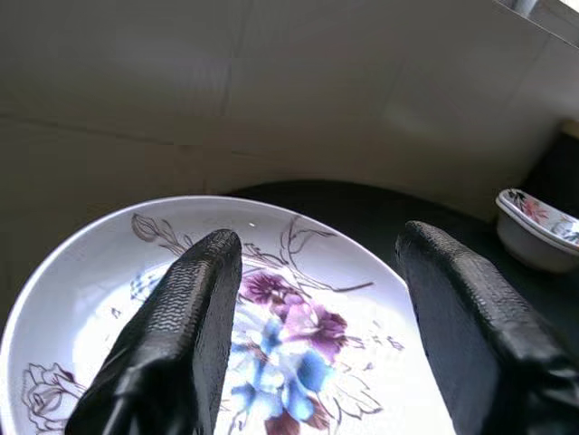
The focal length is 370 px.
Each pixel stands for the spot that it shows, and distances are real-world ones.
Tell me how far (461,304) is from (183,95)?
327 mm

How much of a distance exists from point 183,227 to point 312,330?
0.346 feet

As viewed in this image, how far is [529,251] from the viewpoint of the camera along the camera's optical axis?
0.420 meters

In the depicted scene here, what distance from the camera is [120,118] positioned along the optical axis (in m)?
0.331

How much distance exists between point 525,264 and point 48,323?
46.6 centimetres

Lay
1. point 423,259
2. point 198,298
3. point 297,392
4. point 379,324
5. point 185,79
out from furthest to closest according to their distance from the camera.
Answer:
point 185,79 → point 379,324 → point 297,392 → point 423,259 → point 198,298

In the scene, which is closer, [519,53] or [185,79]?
[185,79]

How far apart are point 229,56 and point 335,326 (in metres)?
0.253

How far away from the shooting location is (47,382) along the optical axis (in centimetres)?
13.8

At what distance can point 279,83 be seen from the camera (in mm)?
367

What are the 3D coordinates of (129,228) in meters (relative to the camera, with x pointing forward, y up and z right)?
(0.214, -0.009, -0.093)

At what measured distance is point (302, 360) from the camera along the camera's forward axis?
19.5cm

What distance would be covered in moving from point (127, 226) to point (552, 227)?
491 mm

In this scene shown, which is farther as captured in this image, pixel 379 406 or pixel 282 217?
pixel 282 217

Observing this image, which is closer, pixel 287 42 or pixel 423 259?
pixel 423 259

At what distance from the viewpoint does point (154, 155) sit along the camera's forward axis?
1.194 feet

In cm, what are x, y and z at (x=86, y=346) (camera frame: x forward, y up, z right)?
(16.0, -5.8, -8.9)

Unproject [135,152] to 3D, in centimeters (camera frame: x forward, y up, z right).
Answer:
(35.5, 5.9, -15.0)

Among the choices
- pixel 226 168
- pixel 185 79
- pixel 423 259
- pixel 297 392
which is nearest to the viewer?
pixel 423 259

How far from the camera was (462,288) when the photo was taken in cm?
6.8

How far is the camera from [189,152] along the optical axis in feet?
1.236

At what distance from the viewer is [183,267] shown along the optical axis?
0.075 meters

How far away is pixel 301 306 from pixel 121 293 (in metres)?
0.103
